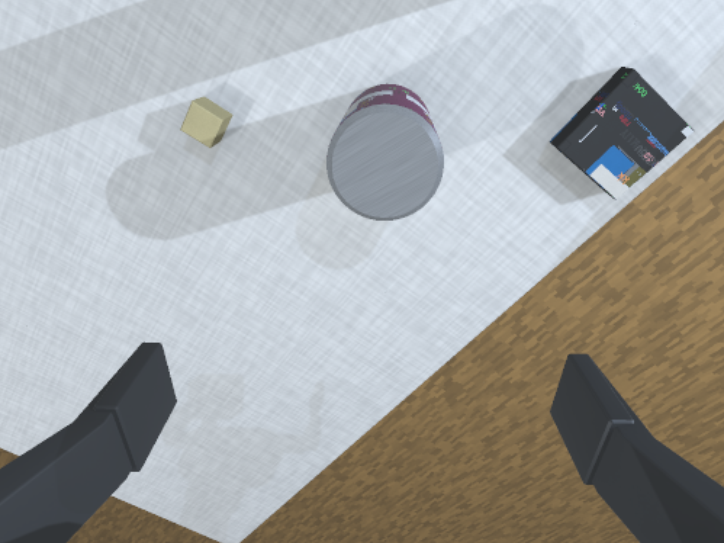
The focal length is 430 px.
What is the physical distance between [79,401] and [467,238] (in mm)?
531

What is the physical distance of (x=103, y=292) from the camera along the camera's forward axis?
46.6 cm

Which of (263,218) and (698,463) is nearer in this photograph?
(263,218)

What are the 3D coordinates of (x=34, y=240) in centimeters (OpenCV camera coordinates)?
(-33.6, -3.2, 43.9)

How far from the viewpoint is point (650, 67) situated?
12.81 inches

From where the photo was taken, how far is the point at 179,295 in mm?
461

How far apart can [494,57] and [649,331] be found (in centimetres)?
129.3

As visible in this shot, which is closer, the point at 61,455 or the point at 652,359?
the point at 61,455

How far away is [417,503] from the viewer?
5.940 feet

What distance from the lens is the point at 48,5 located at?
332 mm

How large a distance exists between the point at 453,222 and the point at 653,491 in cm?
32.6

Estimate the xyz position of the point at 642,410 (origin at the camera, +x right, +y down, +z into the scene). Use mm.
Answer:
(961, 475, 1464)

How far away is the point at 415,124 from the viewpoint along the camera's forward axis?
252mm

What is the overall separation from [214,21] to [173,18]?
1.25 inches

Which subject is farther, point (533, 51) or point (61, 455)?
point (533, 51)

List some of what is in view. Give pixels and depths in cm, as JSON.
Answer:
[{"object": "box", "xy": [621, 132], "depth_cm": 33.0}, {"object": "cube", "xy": [206, 121], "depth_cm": 34.1}, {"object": "can", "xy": [385, 154], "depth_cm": 26.2}]

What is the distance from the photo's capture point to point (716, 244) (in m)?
1.151

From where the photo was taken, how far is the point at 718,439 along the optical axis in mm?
1508
